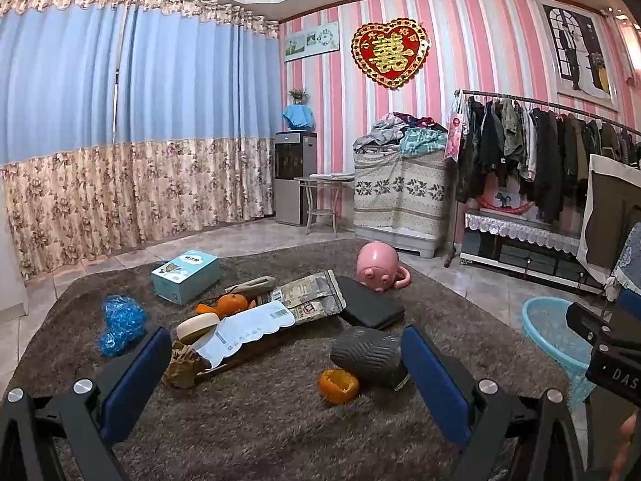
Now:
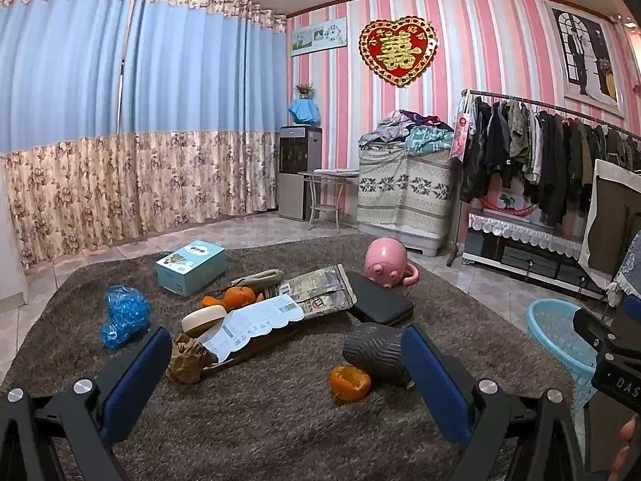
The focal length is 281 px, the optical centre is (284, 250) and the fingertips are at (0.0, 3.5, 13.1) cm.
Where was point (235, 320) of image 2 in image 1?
[227, 327]
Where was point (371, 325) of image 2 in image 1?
[360, 329]
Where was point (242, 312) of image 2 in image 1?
[234, 319]
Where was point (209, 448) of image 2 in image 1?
[202, 449]
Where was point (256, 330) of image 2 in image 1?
[248, 336]
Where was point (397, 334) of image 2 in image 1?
[384, 337]
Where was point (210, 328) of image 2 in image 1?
[204, 335]
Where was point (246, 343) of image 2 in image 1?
[238, 348]
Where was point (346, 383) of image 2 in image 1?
[334, 386]
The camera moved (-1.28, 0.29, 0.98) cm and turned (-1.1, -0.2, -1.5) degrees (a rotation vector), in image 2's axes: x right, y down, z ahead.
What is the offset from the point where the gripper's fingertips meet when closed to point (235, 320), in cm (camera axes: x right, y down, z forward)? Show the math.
Match in image 1: (227, 327)
Lens distortion: small
Corrected for the turn = (227, 327) rotated by (1.1, 0.2, 1.5) degrees = (226, 320)
Disparity in x = 226 - 235 = -9 px, too small to triangulate
Depth by eye: about 33.1 cm
Right of the camera: about -6.0 cm
Down from the camera: about 8.6 cm
Offset = (right, down, depth) - fingertips = (-6.0, 8.6, 33.1) - (0.0, 3.5, 13.1) = (-6.0, 5.1, 20.0) cm
If I closed now, would that point be between the fingertips? no
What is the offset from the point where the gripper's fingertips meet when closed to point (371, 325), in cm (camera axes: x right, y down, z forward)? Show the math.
Match in image 1: (360, 329)
Lens distortion: too large to triangulate
Depth by eye: about 28.2 cm
Right of the camera: about 9.3 cm
Down from the camera: about 8.0 cm
Offset = (right, down, depth) - fingertips = (9.3, 8.0, 28.2) - (0.0, 3.5, 13.1) = (9.3, 4.5, 15.1) cm
If I closed now, would that point be between the fingertips? no
